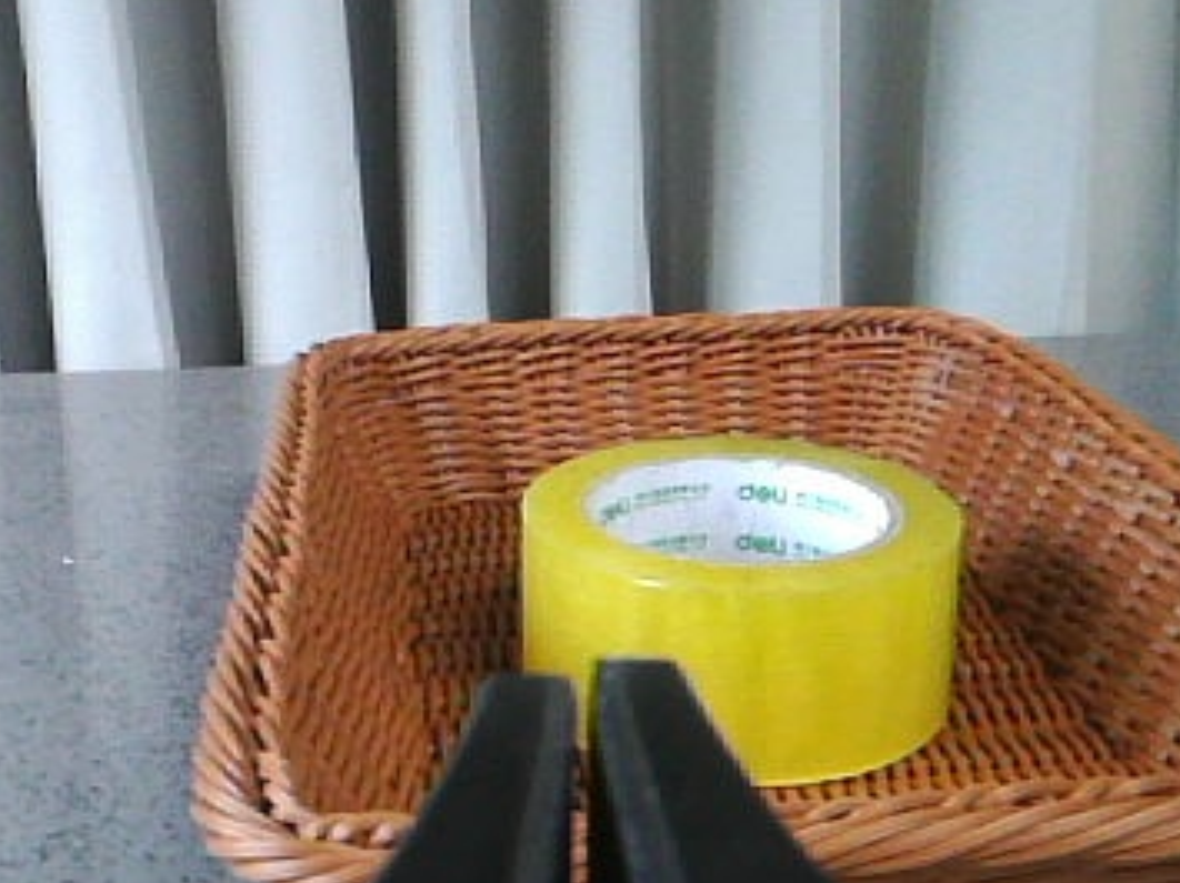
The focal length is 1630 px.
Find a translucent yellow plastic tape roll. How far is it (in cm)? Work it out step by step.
Position in the image: (801, 671)
Endpoints: (525, 609), (955, 609)
Apparent span = 955 - 525 = 430 px
Real span ~ 10.2 cm
Depth = focal length * real span / apparent span = 1630 * 10.2 / 430 = 38.7 cm
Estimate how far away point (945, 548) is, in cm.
38.5
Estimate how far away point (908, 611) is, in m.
0.37
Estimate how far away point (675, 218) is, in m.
0.78
